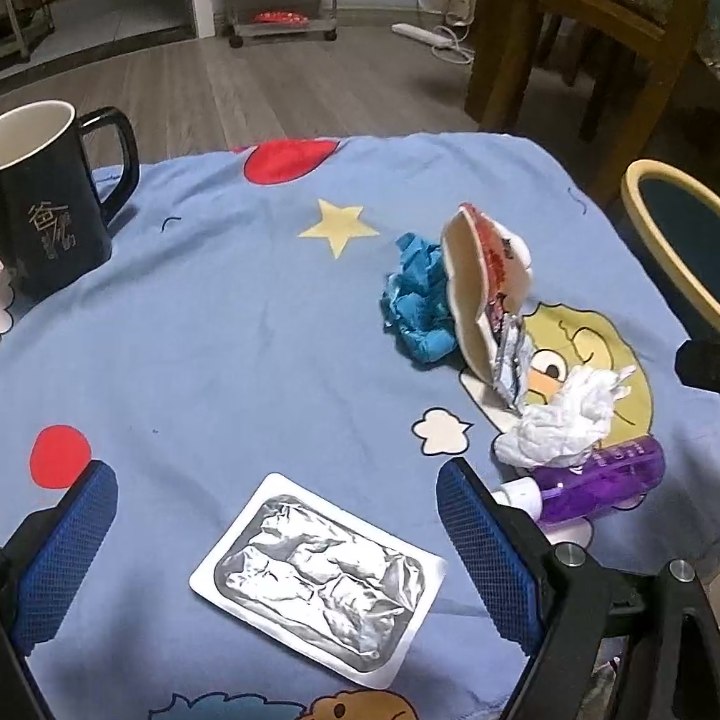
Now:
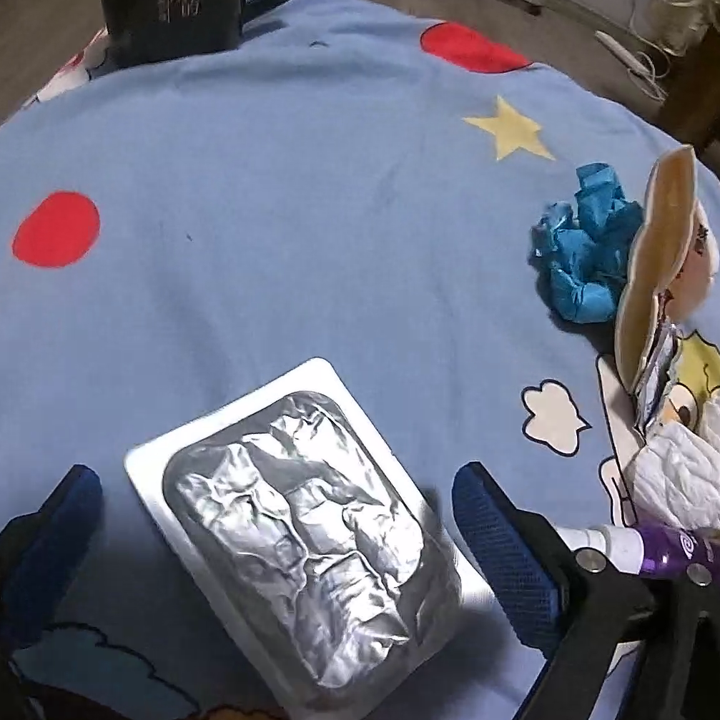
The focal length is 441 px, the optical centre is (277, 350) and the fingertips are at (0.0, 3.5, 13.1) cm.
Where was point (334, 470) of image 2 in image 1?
[309, 535]
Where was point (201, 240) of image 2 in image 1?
[162, 429]
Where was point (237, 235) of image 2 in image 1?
[182, 415]
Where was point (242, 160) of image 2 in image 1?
[159, 354]
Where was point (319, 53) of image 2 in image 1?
[174, 234]
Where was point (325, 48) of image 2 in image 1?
[177, 223]
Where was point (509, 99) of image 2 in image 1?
[329, 197]
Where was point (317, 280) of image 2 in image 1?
[247, 423]
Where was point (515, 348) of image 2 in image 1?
[396, 400]
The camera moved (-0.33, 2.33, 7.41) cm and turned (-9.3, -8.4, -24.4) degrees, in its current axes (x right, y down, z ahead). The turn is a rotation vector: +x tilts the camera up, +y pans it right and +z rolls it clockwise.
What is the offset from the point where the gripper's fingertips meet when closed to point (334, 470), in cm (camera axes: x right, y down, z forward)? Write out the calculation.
Match in image 1: (309, 535)
Lens distortion: too large to triangulate
Estimated depth ≈ 11.7 cm
Right of the camera = (x - centre x) * depth / focal length = (334 - 277) * 11.7 / 441 = 1.5 cm
Down from the camera = (y - centre y) * depth / focal length = (470 - 350) * 11.7 / 441 = 3.2 cm
From the fingertips = (right, down, depth) - fingertips = (1.5, 3.2, 11.7) - (0.0, 3.5, 13.1) = (1.5, -0.3, -1.4) cm
Between the fingers? yes
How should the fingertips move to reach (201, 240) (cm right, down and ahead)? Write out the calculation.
Match in image 1: (162, 429)
Lens distortion: small
Corrected for the turn = (162, 429) rotated by (9.3, 8.4, 24.4) degrees = (221, 318)
Disparity in y = 318 - 240 = 78 px
Pixels from centre = 318 - 350 = -32 px
Depth = (focal length * move down - pixels from centre * move ahead) / disparity = (441 * 2.33 - (-32) * 7.41) / 78 = (1027.53 - (-237.12)) / 78 = 1264.65 / 78 = 16.2 cm
Right of the camera ≈ -2.9 cm
Down from the camera ≈ -4.2 cm
From the fingertips = (right, down, depth) - fingertips = (-2.9, -4.2, 16.2) - (0.0, 3.5, 13.1) = (-2.9, -7.7, 3.1) cm
Between the fingers? no
